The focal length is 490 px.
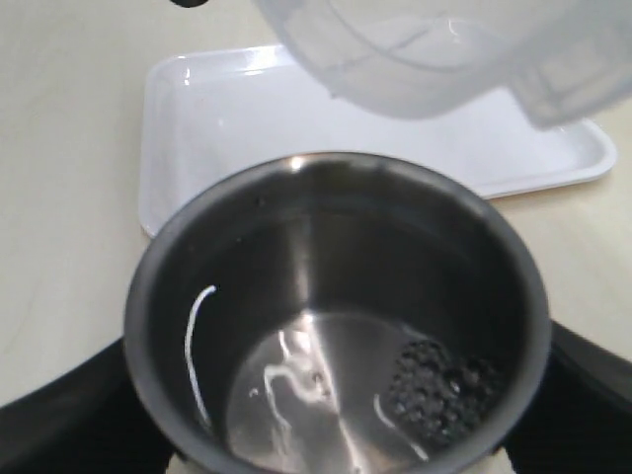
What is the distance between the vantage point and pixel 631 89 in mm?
336

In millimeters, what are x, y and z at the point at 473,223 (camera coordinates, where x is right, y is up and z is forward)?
(31, -1, 97)

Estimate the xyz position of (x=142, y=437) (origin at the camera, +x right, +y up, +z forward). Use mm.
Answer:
(-31, -40, 89)

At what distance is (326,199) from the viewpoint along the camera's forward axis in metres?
0.11

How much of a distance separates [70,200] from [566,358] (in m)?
0.26

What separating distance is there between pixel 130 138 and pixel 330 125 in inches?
4.97

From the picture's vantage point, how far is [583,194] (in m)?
0.27

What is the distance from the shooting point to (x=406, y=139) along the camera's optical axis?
0.30m

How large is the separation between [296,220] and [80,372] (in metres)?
0.05

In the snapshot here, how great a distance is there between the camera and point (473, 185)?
0.27 metres

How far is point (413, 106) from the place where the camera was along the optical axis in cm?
33.1

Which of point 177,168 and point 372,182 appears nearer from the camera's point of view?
point 372,182

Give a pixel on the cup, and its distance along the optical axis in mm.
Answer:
[148, 297], 86 mm

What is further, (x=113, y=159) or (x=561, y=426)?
(x=113, y=159)

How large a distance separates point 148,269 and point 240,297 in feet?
0.10

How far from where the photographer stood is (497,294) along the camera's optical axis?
9.4 cm

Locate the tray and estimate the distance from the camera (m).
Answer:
(227, 110), 0.327 m

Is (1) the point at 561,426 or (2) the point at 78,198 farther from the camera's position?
(2) the point at 78,198

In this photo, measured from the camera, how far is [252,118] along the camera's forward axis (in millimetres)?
321
